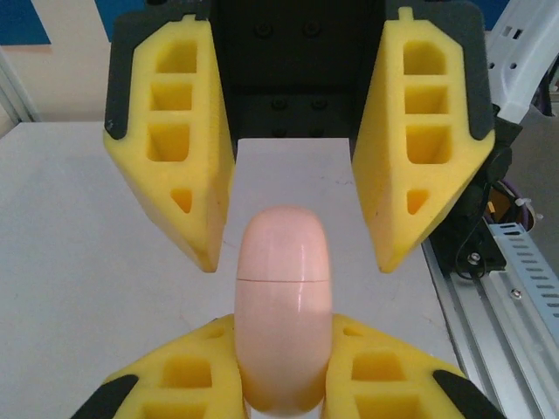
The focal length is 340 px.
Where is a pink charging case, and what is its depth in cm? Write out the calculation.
Pixel: (284, 263)
Edges: (234, 309), (332, 309)
Span in pixels = 332 − 234 = 98 px
Physical span ≈ 1.9 cm
Depth = focal length × physical span / span in pixels = 340 × 1.9 / 98 = 6.6 cm
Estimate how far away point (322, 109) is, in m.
0.136
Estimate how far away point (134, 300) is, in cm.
36.7
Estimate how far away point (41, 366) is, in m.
0.319
